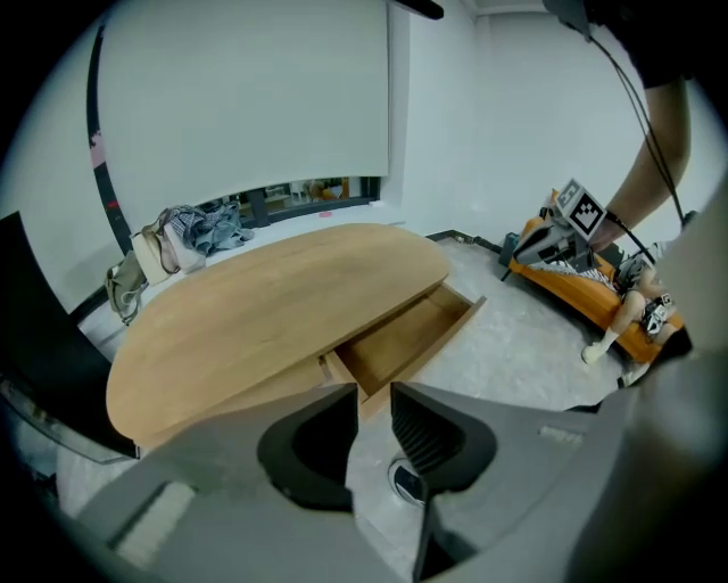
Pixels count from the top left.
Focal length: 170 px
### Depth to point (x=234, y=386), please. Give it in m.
About 0.181 metres.

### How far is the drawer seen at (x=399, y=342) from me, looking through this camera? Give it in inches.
I'd say 14.6 inches.

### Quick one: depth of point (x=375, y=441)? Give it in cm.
45.6 centimetres from the camera.

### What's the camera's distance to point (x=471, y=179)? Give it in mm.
1449 millimetres, roughly.

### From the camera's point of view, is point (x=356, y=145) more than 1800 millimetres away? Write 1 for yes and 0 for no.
0

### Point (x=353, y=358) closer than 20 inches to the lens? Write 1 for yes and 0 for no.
1

